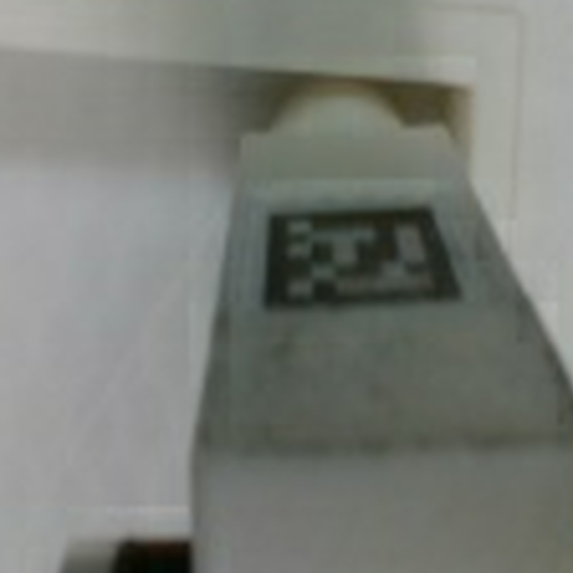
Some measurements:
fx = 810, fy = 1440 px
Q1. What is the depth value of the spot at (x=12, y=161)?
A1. Approx. 15.0 cm

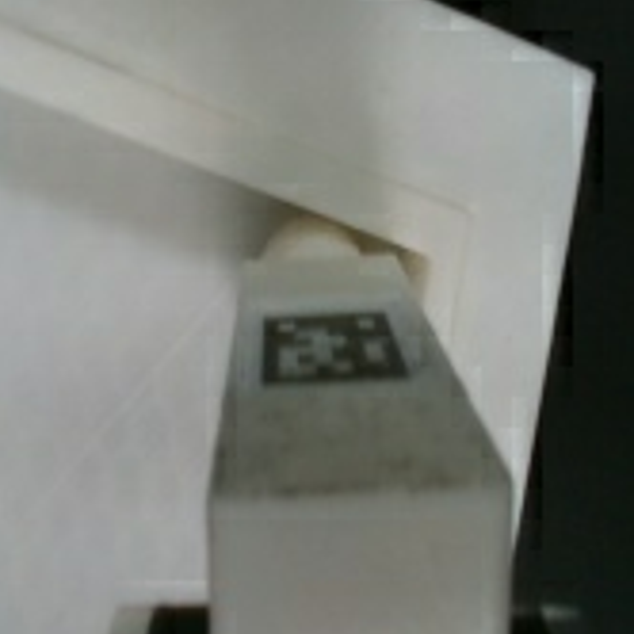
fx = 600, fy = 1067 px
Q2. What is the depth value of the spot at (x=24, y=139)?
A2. Approx. 13.9 cm

